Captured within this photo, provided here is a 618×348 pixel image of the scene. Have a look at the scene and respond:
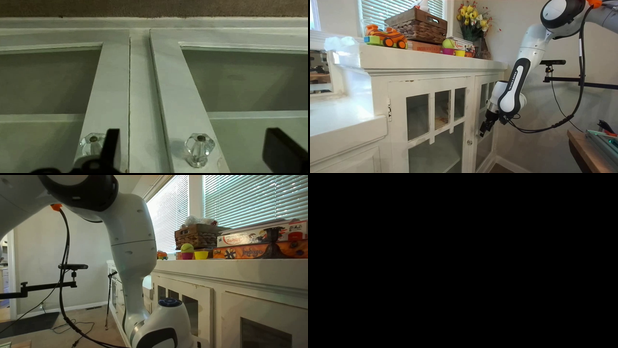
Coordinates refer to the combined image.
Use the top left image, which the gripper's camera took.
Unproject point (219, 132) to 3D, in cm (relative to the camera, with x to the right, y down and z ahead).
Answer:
(11.0, 7.9, 45.4)

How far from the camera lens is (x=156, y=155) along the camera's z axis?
31.0 cm

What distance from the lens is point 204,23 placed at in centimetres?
72.6

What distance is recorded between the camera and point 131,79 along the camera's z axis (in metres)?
0.47

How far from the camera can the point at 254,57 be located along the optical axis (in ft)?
2.25

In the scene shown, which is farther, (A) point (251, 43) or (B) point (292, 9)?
(B) point (292, 9)

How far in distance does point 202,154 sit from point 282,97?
574mm

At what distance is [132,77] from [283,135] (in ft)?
1.13

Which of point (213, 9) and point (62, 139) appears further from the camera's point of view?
point (213, 9)

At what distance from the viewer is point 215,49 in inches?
24.01

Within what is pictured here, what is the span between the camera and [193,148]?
0.904 feet

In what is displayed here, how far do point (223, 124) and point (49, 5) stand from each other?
0.54 meters

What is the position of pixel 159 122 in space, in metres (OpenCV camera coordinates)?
(0.008, 0.049, 0.365)

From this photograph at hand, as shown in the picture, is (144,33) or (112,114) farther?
(144,33)

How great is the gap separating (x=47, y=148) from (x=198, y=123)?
25.4cm

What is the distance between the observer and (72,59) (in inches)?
23.97

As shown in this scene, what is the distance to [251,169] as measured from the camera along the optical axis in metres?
0.51
